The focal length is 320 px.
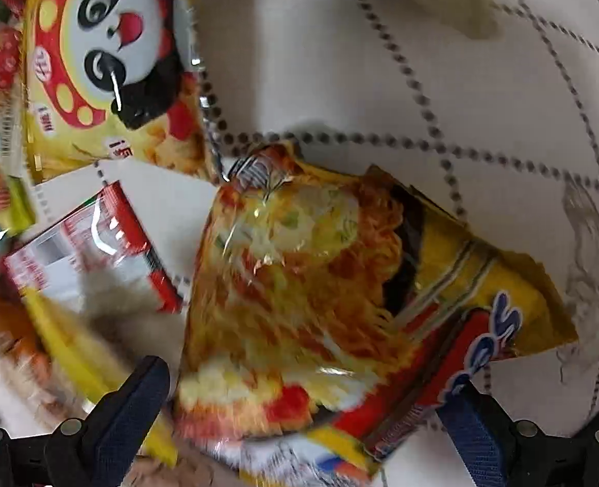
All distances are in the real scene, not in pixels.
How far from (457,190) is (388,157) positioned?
0.032 metres

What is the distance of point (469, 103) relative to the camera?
0.357ft

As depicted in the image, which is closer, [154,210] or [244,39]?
[244,39]

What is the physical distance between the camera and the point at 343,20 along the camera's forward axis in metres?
0.110

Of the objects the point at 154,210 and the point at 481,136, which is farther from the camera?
the point at 154,210

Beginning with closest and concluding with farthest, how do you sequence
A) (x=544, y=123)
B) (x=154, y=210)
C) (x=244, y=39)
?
(x=544, y=123), (x=244, y=39), (x=154, y=210)

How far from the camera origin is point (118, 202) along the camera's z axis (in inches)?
6.25

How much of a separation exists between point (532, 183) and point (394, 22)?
88 millimetres

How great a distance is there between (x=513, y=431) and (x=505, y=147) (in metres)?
0.105

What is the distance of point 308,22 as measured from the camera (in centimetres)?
11.4

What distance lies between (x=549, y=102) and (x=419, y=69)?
0.205 feet

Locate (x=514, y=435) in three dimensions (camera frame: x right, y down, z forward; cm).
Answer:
(6.1, 5.2, 6.2)

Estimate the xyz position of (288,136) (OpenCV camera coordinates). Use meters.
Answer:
(-0.004, -0.045, 0.131)

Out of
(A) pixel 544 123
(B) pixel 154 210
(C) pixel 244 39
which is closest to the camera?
(A) pixel 544 123

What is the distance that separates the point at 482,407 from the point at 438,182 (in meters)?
0.086

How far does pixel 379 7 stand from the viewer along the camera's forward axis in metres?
0.105

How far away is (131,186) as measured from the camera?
155mm

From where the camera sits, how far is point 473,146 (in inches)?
4.40

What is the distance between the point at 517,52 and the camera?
9.6cm

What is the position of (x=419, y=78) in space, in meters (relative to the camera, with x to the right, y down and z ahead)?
(0.048, -0.068, 0.111)

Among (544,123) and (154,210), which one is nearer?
(544,123)

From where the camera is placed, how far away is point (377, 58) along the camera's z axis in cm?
11.2

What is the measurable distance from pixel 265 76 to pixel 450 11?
8.7 centimetres
